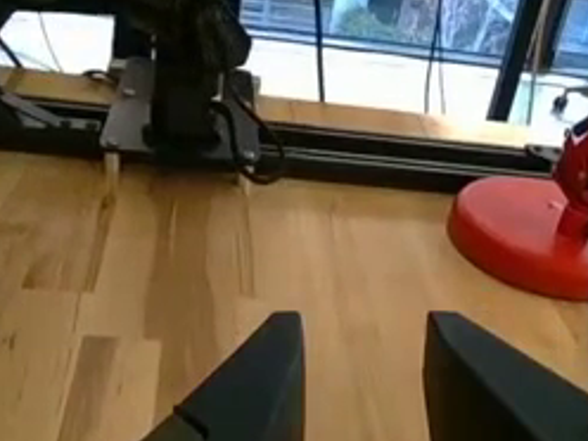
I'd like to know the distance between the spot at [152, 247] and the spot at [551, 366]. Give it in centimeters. That's roughly 27.0 centimeters.
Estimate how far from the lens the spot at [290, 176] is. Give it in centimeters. Roughly 64.7 centimeters from the viewpoint.
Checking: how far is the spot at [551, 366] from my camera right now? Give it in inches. Depth: 18.8 inches.
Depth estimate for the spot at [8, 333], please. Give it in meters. Roughly 0.431 meters from the viewpoint.
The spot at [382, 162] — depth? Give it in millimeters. Looks like 661 millimeters.
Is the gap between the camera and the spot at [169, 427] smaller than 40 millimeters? no
